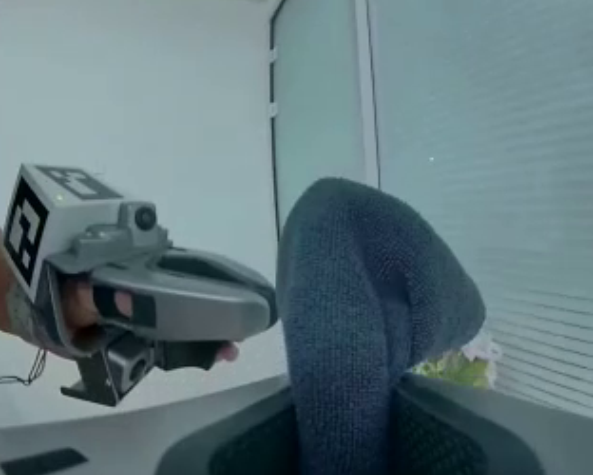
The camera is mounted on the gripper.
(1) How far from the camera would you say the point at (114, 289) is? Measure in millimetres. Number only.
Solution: 154
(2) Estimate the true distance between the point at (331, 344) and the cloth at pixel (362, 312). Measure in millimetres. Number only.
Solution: 13
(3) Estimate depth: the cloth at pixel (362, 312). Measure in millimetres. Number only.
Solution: 82
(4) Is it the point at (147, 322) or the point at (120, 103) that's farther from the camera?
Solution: point at (120, 103)
